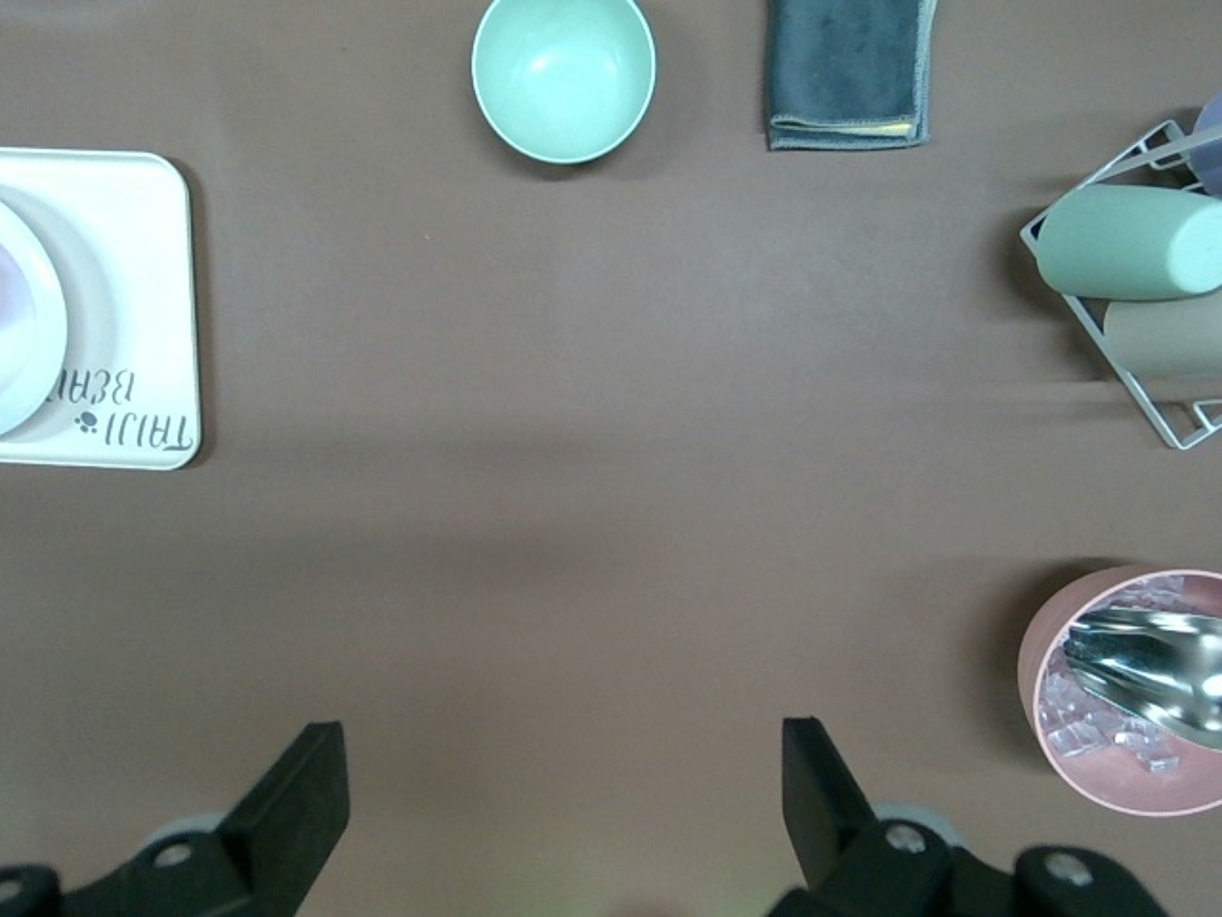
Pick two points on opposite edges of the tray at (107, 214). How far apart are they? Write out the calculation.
Actual size ≈ 26.6 cm
Edges: (101, 151), (101, 465)
Apparent size = 465 - 151 = 314 px
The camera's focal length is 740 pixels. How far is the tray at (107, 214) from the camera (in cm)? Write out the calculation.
Depth = focal length × actual size / apparent size = 740 × 26.6 / 314 = 62.7 cm
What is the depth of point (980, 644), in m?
0.640
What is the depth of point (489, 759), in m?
0.684
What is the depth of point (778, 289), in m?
0.601
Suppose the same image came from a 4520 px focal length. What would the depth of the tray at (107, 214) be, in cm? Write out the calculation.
Depth = focal length × actual size / apparent size = 4520 × 26.6 / 314 = 382.9 cm
